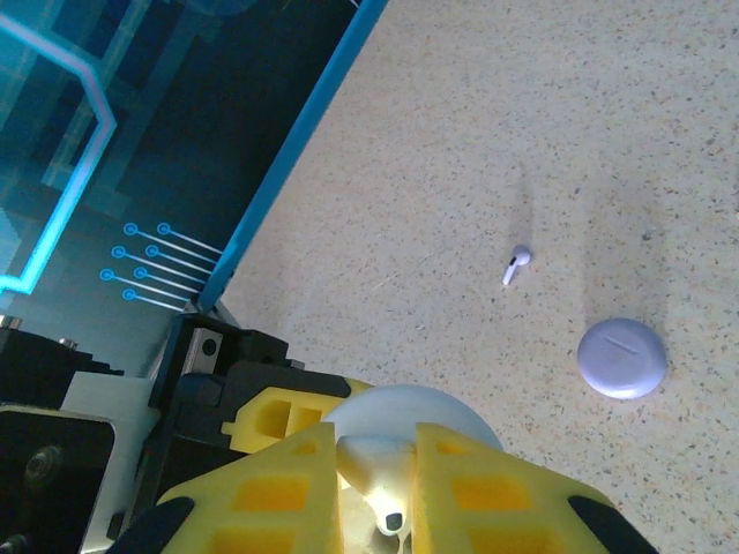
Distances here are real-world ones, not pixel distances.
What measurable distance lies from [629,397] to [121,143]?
0.620 m

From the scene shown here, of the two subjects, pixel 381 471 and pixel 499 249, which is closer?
pixel 381 471

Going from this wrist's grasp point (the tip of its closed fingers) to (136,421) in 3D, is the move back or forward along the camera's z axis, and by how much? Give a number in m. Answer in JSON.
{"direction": "forward", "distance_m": 0.053}

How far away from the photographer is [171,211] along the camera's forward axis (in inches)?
25.49

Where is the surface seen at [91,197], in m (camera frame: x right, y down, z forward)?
(-0.363, -0.109, 0.582)

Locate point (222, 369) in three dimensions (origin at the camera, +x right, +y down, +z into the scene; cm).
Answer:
(-5.5, 3.3, 16.6)

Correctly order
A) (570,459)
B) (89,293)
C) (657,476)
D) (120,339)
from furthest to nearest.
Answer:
(120,339) > (89,293) > (570,459) > (657,476)

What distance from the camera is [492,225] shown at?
0.386 metres

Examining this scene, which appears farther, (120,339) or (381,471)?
(120,339)

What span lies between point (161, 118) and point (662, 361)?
2.015ft

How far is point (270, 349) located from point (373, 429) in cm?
8.9

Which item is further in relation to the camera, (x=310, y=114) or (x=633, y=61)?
(x=310, y=114)

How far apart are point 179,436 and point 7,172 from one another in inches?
22.08

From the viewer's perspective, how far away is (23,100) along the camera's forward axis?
506 mm

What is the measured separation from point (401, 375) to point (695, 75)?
31.5 cm

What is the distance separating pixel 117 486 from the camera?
0.461ft

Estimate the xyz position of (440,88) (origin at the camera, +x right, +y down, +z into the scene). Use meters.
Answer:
(0.075, -0.209, 0.487)

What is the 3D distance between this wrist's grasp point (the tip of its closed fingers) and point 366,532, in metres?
0.020

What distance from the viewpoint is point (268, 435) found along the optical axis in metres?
0.128

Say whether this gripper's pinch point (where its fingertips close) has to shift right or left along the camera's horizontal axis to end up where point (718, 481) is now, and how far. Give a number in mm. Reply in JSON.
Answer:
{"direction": "right", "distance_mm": 184}

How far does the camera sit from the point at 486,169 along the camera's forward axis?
0.409 m

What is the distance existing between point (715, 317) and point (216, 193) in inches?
24.31

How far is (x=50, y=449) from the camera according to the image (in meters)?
0.102

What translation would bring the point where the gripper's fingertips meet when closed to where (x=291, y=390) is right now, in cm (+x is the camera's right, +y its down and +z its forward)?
(-2.4, -0.3, 3.7)

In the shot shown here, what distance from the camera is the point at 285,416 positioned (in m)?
0.133

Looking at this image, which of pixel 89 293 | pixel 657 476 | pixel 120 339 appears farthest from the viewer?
pixel 120 339

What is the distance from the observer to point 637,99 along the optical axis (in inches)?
13.23
